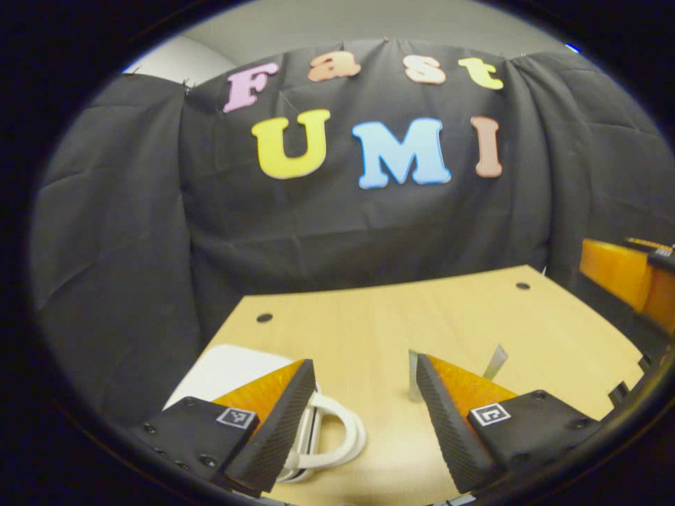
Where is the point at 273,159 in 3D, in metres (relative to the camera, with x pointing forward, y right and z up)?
(0.916, -0.299, 0.481)

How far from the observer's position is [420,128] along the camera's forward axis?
2.607ft

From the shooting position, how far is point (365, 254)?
0.98m

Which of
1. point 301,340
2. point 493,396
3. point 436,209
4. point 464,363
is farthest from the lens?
point 436,209

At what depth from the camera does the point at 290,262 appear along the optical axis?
3.390 ft

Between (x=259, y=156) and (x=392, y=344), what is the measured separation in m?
1.01

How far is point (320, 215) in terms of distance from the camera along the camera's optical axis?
3.160 feet

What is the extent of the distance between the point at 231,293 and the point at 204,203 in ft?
1.86

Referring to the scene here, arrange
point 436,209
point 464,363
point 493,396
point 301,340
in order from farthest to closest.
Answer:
point 436,209 → point 301,340 → point 464,363 → point 493,396

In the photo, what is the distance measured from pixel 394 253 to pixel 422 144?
22.35 inches

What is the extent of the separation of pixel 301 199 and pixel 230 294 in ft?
2.32

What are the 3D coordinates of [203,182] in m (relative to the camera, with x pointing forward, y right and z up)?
(0.978, -0.713, 0.417)

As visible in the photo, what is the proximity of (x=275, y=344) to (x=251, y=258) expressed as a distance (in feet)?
1.97

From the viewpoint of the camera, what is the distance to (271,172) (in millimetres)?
933

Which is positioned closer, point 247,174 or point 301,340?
point 301,340

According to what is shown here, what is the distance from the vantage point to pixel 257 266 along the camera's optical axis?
3.476 ft

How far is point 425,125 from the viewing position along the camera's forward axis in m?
0.79

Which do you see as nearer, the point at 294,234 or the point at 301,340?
the point at 301,340

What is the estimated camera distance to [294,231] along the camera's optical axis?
996 mm

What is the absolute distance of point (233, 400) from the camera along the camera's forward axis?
80 mm

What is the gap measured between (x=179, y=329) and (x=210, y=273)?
41.7 centimetres

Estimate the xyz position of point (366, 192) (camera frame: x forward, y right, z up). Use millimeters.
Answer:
(913, 119, 292)

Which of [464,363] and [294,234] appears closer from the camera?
[464,363]
